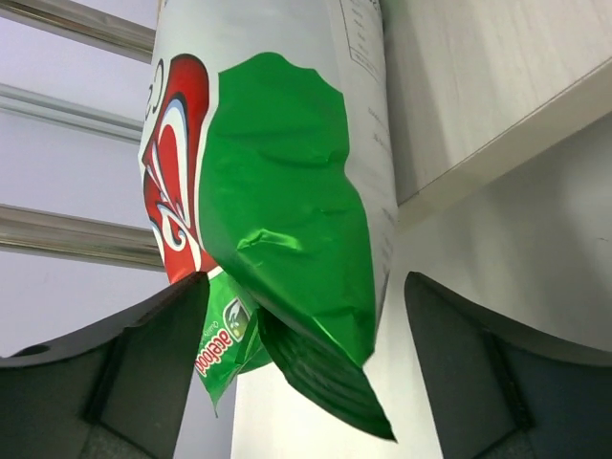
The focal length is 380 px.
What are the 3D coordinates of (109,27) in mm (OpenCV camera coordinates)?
(-143, -147, 264)

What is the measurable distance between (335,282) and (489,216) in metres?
0.109

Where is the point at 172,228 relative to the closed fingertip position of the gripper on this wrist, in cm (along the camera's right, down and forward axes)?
(-5.5, -2.2, 0.6)

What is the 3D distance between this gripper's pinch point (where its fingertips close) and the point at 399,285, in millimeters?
95

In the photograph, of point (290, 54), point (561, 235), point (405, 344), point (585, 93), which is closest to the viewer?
point (585, 93)

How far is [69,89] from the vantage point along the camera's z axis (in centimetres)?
55.0

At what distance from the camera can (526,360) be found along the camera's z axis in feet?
0.225

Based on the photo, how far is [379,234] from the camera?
108 millimetres

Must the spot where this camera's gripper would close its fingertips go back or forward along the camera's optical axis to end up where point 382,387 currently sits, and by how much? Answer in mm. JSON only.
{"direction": "forward", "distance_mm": 71}

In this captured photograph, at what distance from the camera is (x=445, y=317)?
0.109 meters

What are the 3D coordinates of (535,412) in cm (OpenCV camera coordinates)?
(4.0, 3.2, 6.5)

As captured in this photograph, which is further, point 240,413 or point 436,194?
point 240,413

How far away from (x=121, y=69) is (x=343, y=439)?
1.756 ft

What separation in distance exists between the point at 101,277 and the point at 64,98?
28.3cm

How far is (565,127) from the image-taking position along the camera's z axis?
0.091 metres

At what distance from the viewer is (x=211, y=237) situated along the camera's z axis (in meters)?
0.110

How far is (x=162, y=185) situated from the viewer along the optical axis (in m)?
0.140

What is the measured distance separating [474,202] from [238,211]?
128mm

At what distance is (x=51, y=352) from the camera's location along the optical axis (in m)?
0.074

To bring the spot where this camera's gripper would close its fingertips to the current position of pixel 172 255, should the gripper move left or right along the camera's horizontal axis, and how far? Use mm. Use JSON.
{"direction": "left", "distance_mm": 58}

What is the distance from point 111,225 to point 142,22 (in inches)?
13.89

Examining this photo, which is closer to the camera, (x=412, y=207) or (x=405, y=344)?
(x=412, y=207)

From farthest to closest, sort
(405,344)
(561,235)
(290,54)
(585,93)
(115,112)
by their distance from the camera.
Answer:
(115,112)
(405,344)
(561,235)
(290,54)
(585,93)

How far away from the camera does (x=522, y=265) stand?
15.2cm

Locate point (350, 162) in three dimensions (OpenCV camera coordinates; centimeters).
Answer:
(1.2, -2.1, 10.9)

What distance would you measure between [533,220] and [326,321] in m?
0.107

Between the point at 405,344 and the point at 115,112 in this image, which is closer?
the point at 405,344
